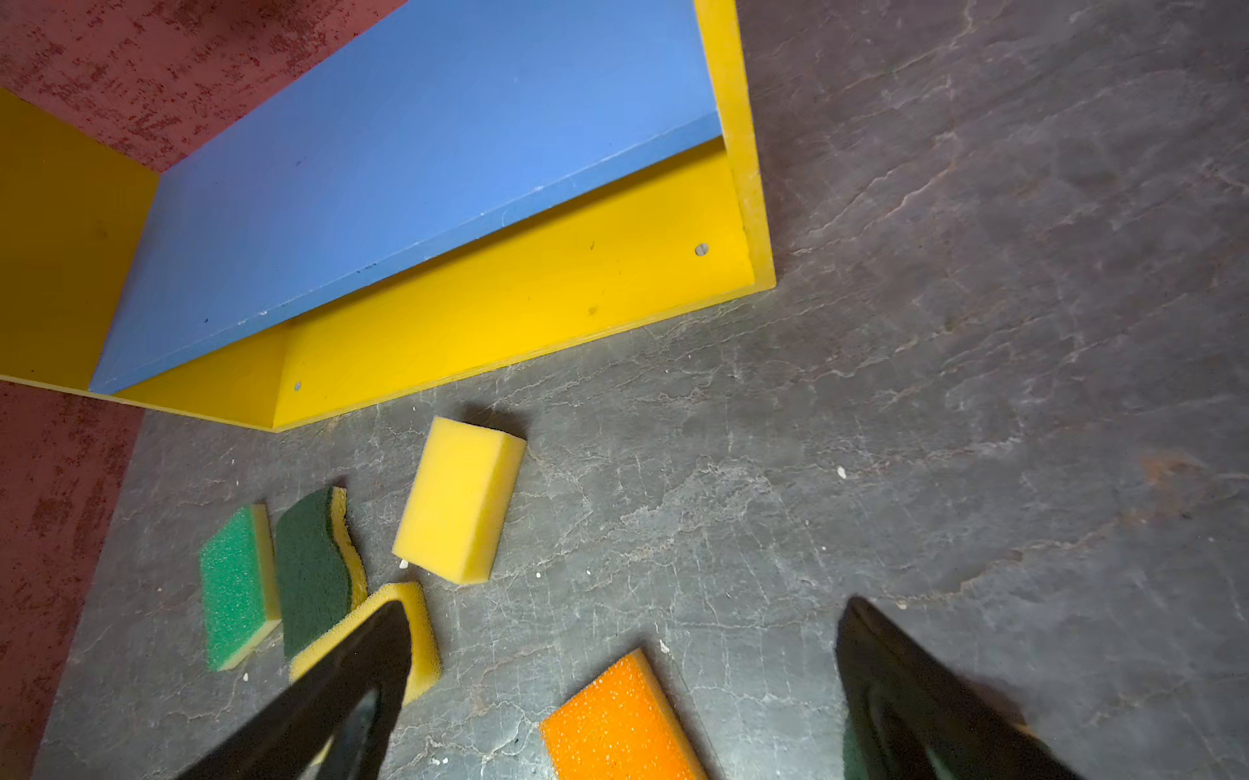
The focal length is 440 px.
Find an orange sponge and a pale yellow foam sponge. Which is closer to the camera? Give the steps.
Orange sponge: pixel (613, 735), depth ≈ 23.7 cm
Pale yellow foam sponge: pixel (470, 459), depth ≈ 31.5 cm
Depths: 23.7 < 31.5
Answer: orange sponge
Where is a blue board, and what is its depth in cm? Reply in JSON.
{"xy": [483, 109], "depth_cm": 23.0}
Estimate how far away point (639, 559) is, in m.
0.277
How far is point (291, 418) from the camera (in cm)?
44.1
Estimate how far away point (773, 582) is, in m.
0.245
